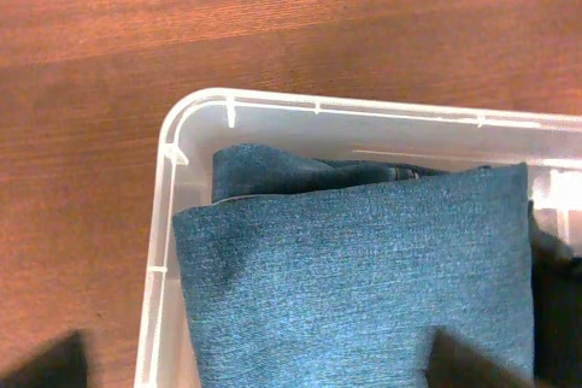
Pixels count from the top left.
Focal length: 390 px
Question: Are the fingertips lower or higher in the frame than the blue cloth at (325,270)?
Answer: lower

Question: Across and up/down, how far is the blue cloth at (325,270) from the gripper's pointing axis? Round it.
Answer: 3 cm to the right / 3 cm down

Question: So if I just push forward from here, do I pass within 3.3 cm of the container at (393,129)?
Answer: no

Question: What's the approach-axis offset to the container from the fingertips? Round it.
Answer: 14 cm

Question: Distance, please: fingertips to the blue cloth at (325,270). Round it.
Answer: 9 cm

